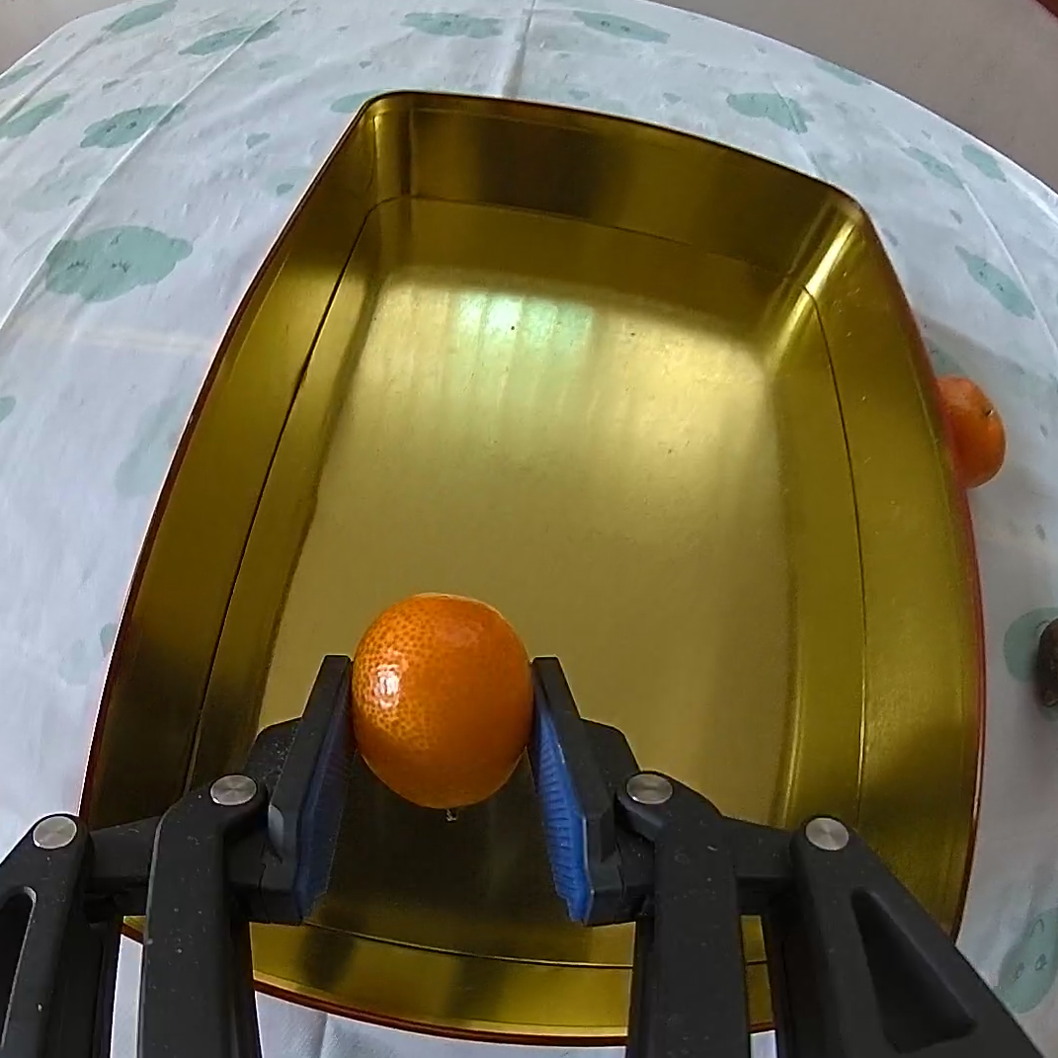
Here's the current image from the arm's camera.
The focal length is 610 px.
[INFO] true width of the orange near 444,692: 32mm
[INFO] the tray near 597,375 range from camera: 177mm
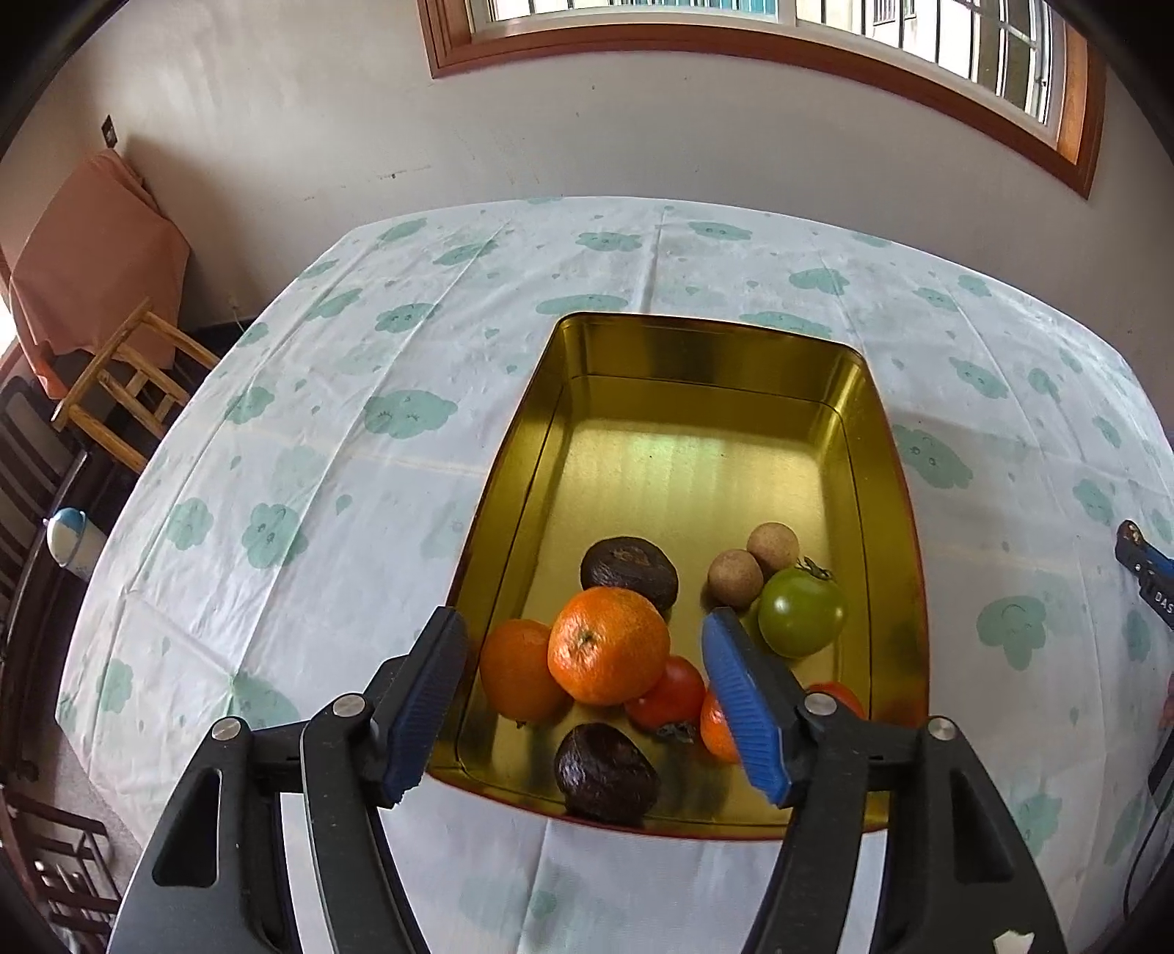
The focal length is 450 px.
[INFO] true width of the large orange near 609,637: 39mm
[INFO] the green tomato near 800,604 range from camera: 159mm
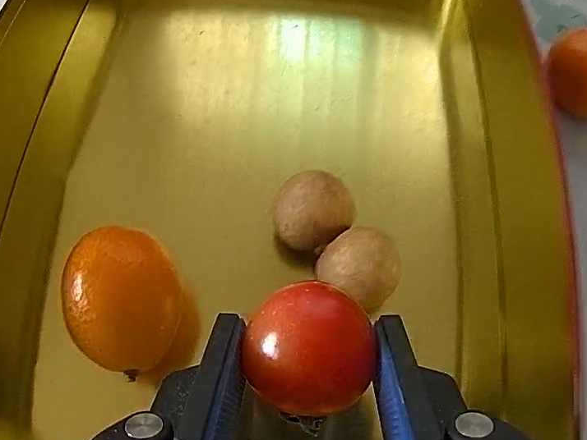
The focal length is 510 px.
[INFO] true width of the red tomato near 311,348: 29mm
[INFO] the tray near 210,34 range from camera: 200mm
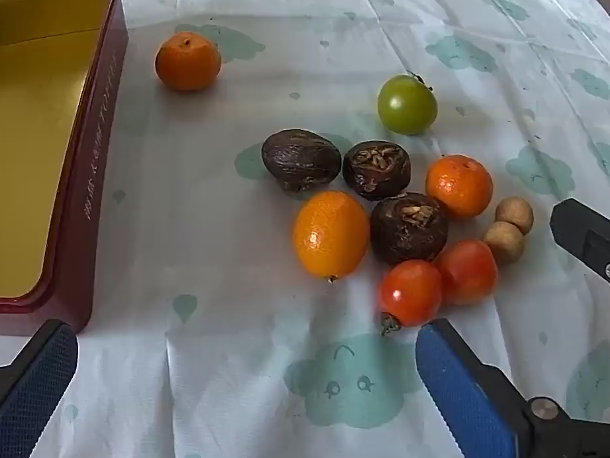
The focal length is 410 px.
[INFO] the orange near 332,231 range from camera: 173mm
